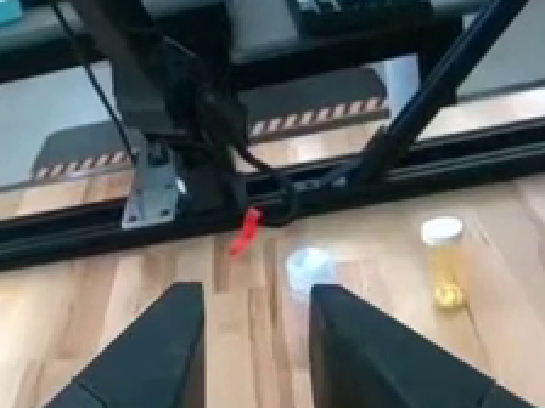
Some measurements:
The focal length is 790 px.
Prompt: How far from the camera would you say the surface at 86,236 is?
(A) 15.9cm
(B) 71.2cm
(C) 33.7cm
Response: B

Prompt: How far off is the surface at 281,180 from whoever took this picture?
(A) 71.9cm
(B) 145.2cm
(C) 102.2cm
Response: A

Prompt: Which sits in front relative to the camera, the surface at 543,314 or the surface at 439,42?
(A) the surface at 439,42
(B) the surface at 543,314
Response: B

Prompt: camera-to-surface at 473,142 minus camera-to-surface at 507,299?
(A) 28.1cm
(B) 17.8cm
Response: B

